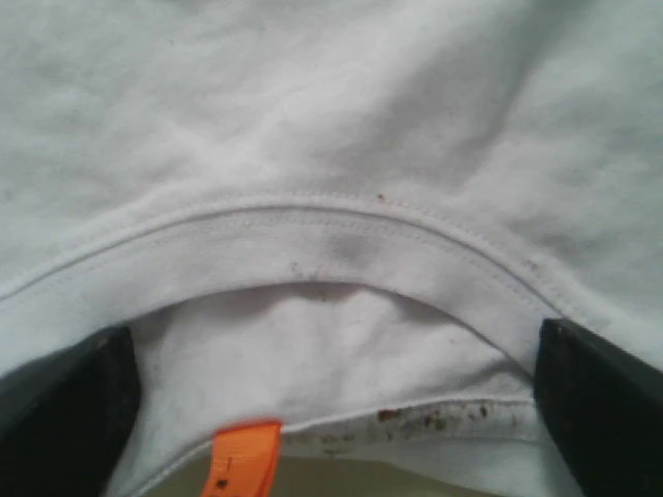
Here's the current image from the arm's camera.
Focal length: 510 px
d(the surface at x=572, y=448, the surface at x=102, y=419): 95 millimetres
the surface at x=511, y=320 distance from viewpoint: 122 millimetres
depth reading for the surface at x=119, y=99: 125 millimetres
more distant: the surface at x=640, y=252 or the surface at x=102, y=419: The surface at x=640, y=252
